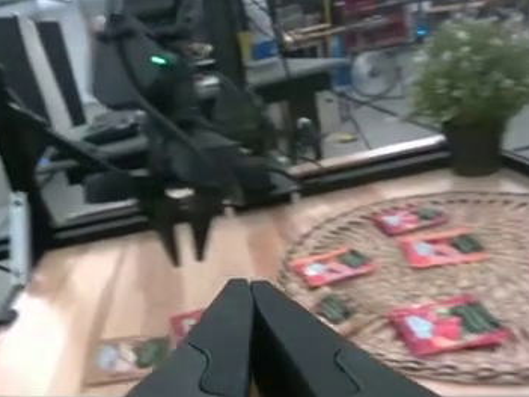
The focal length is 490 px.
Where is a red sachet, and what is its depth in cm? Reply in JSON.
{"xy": [446, 325], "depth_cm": 40.4}
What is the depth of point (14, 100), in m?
0.722
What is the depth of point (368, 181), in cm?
77.8
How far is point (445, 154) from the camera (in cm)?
77.6
